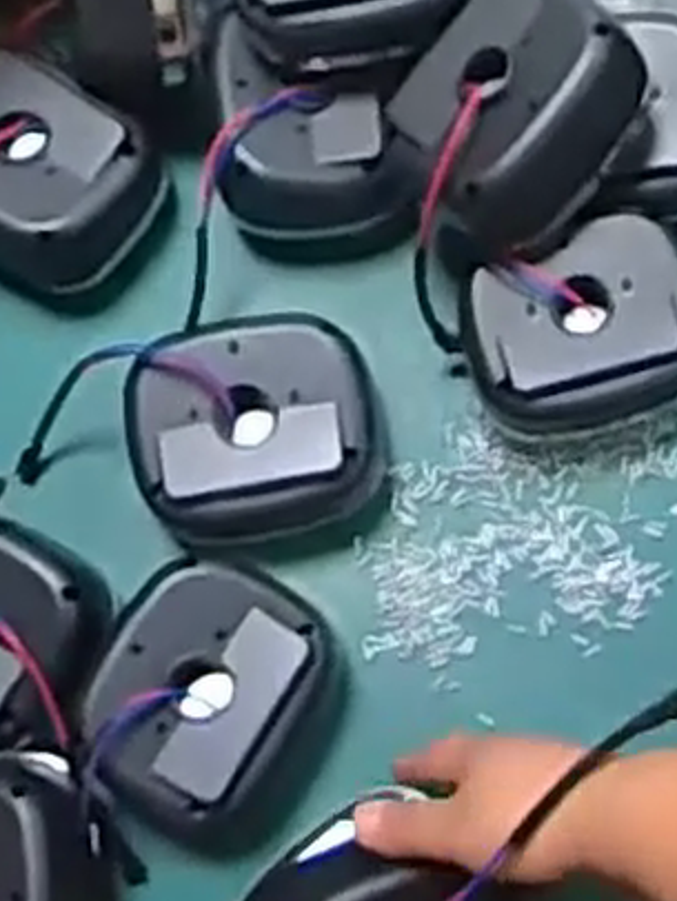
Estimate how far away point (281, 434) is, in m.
0.699
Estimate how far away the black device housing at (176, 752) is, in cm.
70.2
